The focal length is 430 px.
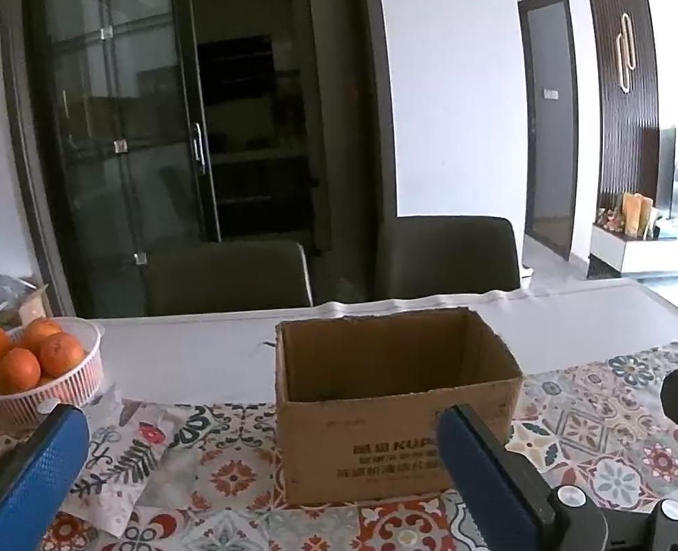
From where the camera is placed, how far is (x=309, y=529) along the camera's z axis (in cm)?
37.9

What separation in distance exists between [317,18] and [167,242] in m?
1.174

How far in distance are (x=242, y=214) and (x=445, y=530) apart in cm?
167.2

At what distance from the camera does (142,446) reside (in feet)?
1.389

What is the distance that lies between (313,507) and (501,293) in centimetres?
63.6

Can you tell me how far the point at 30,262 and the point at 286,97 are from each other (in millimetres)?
1374

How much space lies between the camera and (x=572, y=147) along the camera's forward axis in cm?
302.5

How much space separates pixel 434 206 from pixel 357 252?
1.436 feet

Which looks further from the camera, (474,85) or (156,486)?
(474,85)

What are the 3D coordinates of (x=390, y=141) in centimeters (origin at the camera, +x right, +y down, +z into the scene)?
(20.7, -50.5, 155.4)

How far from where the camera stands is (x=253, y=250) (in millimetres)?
887

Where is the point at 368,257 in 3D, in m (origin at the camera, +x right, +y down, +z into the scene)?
(0.139, -0.083, 1.945)

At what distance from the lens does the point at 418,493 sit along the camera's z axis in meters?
0.418

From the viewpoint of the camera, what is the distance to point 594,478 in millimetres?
405

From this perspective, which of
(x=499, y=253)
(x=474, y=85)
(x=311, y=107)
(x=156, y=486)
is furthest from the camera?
(x=311, y=107)

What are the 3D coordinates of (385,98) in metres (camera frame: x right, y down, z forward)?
(0.193, -0.658, 1.492)

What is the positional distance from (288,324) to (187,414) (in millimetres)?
192

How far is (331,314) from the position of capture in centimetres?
81.9

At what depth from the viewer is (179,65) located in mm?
1450

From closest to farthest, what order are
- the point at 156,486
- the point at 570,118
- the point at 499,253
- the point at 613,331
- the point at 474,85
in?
1. the point at 156,486
2. the point at 613,331
3. the point at 499,253
4. the point at 474,85
5. the point at 570,118

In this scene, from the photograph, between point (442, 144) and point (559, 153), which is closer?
point (442, 144)

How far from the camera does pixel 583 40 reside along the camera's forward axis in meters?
2.270

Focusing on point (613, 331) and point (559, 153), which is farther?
point (559, 153)
